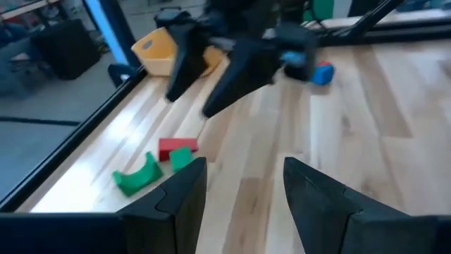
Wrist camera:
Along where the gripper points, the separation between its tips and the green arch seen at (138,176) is 18.5 cm.
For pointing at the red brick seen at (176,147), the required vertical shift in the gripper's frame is down.
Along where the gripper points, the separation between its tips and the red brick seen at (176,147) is 22.1 cm.
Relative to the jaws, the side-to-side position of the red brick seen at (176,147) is 8.8 cm left.
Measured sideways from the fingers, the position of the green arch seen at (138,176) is 13.7 cm left.
